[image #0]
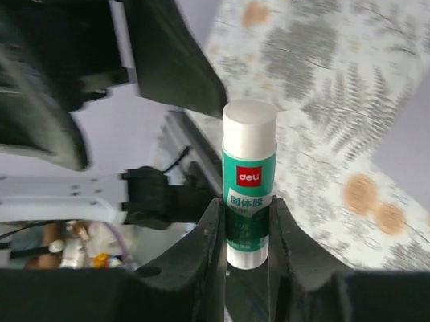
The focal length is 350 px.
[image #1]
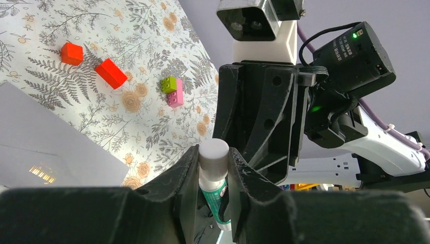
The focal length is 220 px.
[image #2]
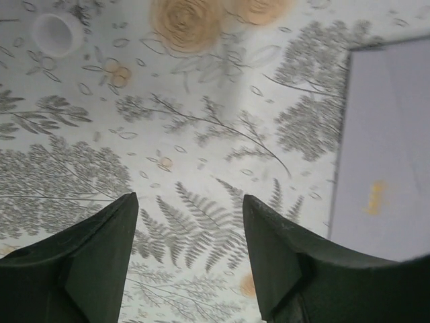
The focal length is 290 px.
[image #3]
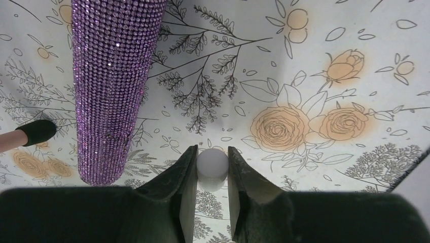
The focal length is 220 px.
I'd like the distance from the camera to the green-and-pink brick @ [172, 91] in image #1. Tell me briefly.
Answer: About 52.5 cm from the camera.
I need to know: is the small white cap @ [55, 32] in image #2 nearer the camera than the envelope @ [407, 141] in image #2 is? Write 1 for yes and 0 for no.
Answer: 1
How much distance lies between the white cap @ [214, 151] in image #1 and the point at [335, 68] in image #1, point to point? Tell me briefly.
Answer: Close to 16.2 cm.
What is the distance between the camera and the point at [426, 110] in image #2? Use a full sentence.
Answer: The camera is 20.1 cm from the point at [426, 110] in image #2.
